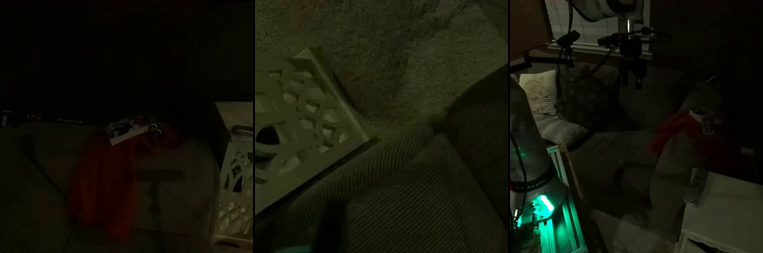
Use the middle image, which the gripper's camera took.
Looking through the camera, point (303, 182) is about 28.8 inches away.
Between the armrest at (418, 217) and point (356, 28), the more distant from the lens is point (356, 28).
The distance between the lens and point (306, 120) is 35.2 inches.
